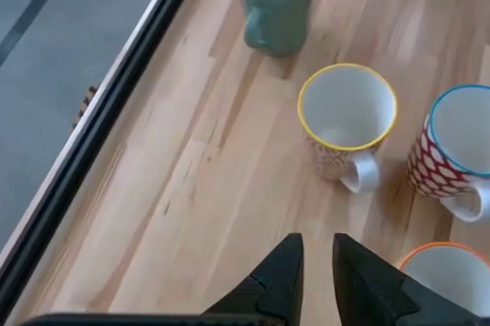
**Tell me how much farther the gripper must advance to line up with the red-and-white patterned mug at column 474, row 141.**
21.9 cm.

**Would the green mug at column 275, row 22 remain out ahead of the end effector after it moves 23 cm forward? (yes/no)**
Yes.

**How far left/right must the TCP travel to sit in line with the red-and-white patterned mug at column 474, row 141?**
16.3 cm to the right.

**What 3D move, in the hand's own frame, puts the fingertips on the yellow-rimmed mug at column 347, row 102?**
4.5 cm to the right; 2.3 cm up; 24.9 cm forward.

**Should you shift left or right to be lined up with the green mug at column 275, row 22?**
Left.

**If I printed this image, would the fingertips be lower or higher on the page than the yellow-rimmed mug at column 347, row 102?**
Lower.

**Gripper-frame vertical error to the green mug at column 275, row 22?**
10.3 cm up.

